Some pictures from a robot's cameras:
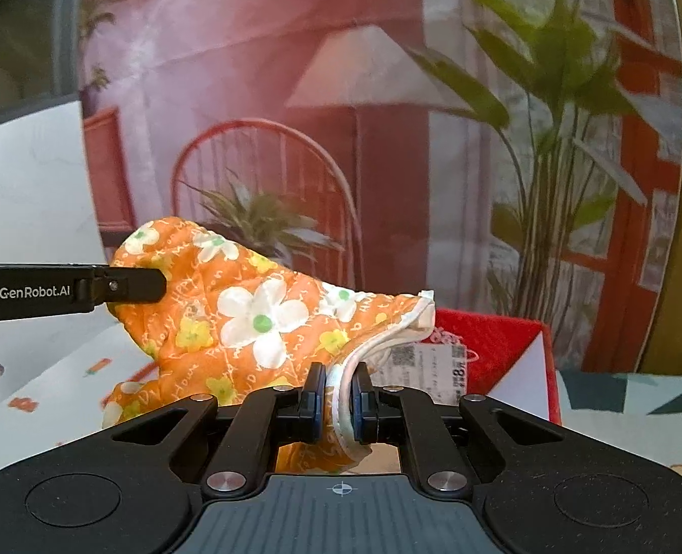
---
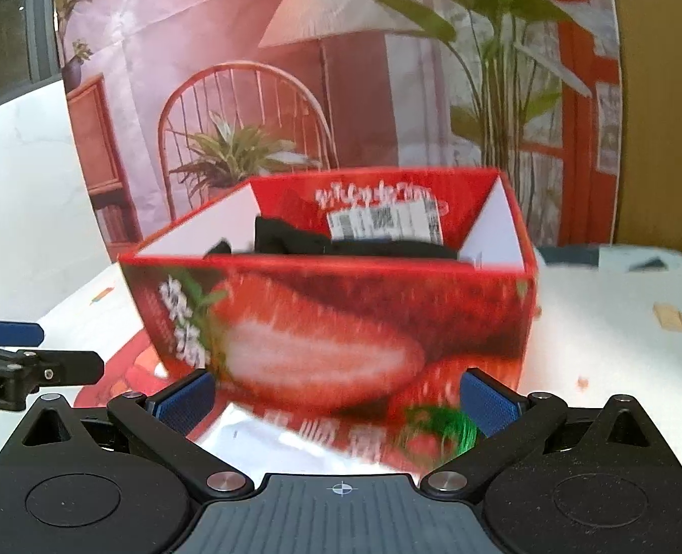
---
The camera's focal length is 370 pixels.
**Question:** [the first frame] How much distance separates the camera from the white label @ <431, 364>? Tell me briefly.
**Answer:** The white label @ <431, 364> sits about 0.38 metres away.

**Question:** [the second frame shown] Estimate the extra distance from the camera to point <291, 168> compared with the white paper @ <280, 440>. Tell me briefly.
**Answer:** 0.46 metres more distance.

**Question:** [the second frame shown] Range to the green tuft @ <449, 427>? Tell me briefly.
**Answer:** 0.24 metres from the camera.

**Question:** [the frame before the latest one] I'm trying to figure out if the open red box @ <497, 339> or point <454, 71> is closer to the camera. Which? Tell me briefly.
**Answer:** The open red box @ <497, 339>, by the look of it.

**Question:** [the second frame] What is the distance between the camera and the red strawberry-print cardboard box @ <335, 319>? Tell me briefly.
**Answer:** That's 0.23 metres.

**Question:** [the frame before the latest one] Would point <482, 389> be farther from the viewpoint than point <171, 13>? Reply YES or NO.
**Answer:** NO

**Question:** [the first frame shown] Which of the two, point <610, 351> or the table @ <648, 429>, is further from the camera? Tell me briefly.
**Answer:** Probably point <610, 351>.

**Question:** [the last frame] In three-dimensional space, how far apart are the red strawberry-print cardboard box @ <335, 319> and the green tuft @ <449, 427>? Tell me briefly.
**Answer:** Roughly 0.11 metres in a straight line.

